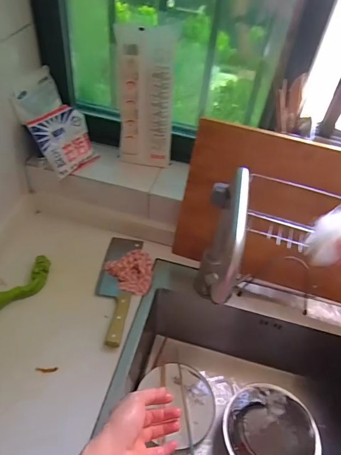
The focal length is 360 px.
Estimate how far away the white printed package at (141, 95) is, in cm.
76.8
